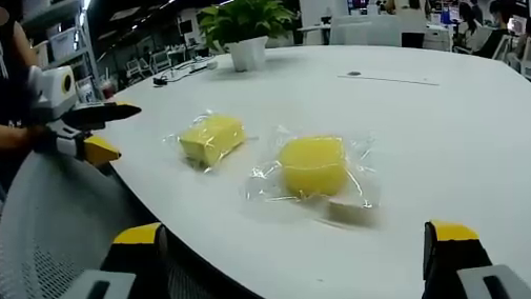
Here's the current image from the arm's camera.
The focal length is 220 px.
Determine the physical width of the yellow silicone block near x=313, y=161.
A. 2.6 inches B. 5.4 inches
A. 2.6 inches
which one closer to camera, the yellow silicone block near x=313, y=161 or the potted plant near x=242, y=24?
A. the potted plant B. the yellow silicone block
B. the yellow silicone block
